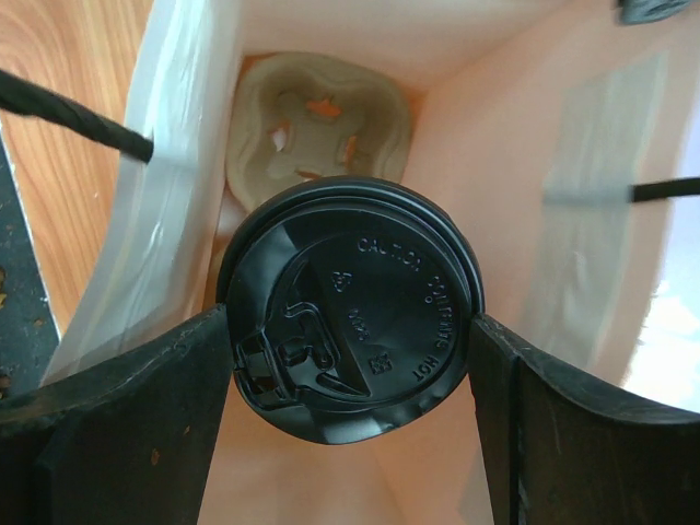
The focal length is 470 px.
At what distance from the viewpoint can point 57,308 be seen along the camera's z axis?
294mm

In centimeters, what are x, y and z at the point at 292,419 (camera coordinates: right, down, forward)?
(-1.8, 4.9, 14.7)

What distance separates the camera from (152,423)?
0.094 metres

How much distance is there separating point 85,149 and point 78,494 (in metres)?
0.267

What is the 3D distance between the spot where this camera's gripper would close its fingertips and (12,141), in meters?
0.235

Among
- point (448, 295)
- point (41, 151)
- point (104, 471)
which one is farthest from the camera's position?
point (41, 151)

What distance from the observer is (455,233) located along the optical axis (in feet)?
0.432

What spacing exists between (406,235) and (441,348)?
3.5 centimetres

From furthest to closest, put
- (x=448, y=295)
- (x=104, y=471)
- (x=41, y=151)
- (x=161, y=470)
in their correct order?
(x=41, y=151) > (x=448, y=295) > (x=161, y=470) > (x=104, y=471)

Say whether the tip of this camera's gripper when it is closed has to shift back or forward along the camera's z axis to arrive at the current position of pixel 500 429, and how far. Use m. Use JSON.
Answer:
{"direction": "back", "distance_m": 0.044}

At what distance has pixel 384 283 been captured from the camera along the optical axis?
0.136m

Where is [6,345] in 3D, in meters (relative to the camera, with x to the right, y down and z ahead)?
(-0.204, 0.049, 0.284)

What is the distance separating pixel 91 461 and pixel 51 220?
0.256m

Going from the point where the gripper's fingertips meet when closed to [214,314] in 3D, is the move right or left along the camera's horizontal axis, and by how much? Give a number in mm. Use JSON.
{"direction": "left", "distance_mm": 38}

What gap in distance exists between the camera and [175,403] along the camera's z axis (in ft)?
0.342

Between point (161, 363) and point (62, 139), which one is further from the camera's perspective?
point (62, 139)

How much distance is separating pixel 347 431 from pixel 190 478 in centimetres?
5.0

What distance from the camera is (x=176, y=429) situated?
104 mm

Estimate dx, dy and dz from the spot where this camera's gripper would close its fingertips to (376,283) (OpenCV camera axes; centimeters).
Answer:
(0.8, -1.1, -1.4)

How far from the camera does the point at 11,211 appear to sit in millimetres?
276

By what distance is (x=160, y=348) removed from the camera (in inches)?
4.21

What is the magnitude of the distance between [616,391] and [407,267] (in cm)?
6.5

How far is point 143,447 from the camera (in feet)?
0.295

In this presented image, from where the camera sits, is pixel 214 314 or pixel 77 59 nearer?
pixel 214 314

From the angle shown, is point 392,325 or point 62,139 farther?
point 62,139

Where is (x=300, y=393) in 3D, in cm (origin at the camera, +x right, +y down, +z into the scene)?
(-1.5, 4.0, 14.4)
